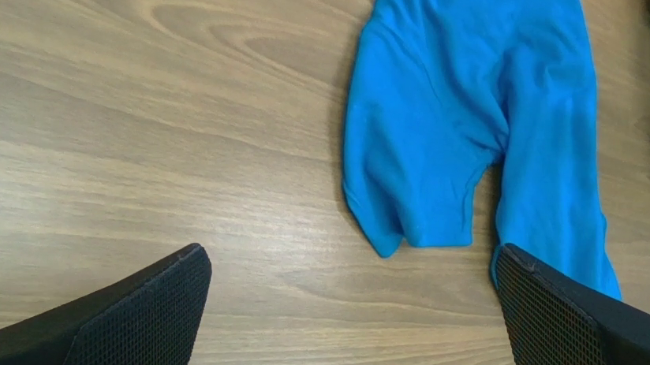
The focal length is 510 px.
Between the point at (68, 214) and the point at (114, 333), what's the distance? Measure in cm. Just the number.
19.6

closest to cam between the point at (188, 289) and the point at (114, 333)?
point at (114, 333)

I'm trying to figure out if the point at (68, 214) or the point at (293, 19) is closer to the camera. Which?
point at (68, 214)

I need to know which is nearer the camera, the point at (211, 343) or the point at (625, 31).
point at (211, 343)

